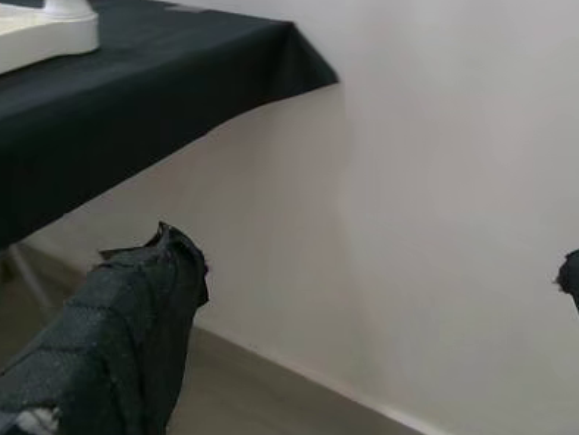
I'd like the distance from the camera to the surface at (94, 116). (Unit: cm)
Maybe 54.3 cm.

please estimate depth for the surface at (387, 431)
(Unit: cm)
It's 98.8 cm away.

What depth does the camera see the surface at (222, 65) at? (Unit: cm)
Roughly 66.5 cm.

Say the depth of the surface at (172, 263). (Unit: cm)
Roughly 9.5 cm.

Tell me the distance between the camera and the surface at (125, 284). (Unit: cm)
8.3 cm.

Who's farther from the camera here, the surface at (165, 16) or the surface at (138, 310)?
The surface at (165, 16) is the farther one.

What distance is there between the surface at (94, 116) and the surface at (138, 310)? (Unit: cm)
Around 49.6 cm.

